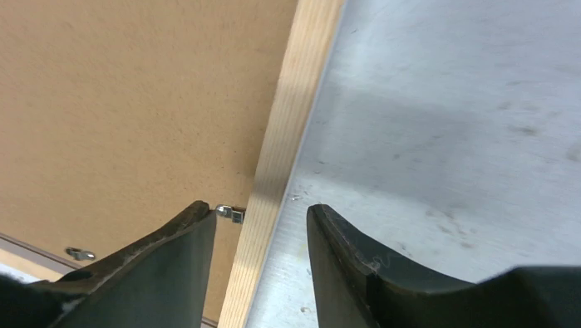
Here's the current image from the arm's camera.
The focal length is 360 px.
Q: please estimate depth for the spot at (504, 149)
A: Maybe 152 millimeters.
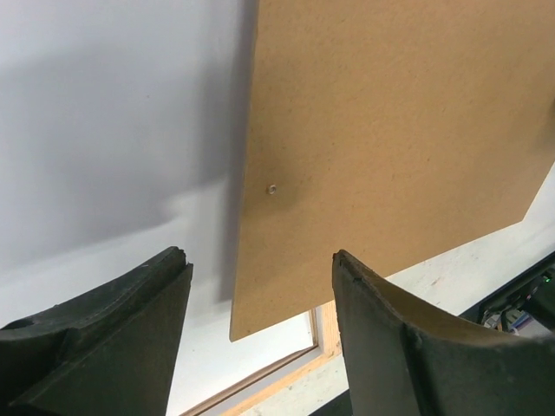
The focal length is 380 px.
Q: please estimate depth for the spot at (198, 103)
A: Maybe 148 millimeters.
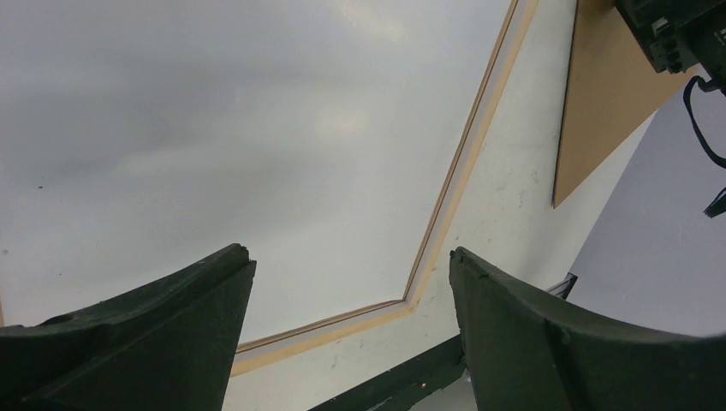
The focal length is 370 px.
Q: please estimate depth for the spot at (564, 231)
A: Maybe 644 millimeters.
